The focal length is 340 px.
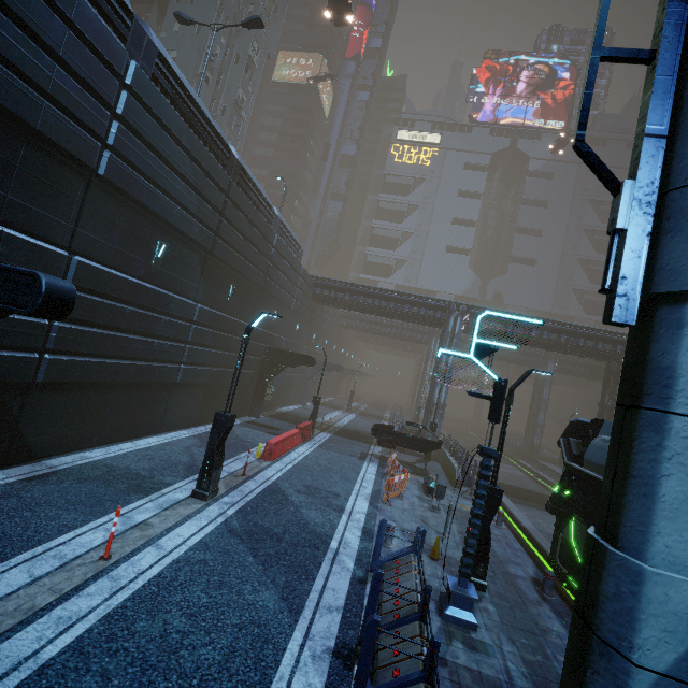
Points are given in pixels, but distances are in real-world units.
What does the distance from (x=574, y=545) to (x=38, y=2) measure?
18.8 meters

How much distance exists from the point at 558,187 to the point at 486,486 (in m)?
79.5

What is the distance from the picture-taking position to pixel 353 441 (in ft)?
75.9

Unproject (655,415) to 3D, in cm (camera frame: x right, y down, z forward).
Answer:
(239, 55, 264)

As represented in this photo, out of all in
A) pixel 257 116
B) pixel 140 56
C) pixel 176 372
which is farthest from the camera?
pixel 257 116

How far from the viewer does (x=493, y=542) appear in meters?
11.7

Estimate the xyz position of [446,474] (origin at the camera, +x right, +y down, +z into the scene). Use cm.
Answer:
(591, 752, 1980)

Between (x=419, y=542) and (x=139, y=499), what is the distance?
7224 millimetres

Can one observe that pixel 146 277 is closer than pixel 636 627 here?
No

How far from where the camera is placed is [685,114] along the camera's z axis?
2902 mm

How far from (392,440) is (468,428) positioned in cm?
4559

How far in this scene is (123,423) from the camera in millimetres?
12812

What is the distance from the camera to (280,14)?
1769 inches

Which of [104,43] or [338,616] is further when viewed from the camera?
[104,43]

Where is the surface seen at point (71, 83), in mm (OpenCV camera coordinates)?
(-6727, -6435, 8492)

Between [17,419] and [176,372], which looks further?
[176,372]

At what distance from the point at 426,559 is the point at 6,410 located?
1171cm

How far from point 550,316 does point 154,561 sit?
76310mm

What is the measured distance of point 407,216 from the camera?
72.4 m

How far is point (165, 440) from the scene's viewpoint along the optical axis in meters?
14.3

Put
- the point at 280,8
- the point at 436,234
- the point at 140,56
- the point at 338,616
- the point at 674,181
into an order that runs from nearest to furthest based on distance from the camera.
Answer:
the point at 674,181, the point at 338,616, the point at 140,56, the point at 280,8, the point at 436,234

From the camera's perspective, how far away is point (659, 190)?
3.00 meters

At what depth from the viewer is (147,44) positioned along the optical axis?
35.3 ft
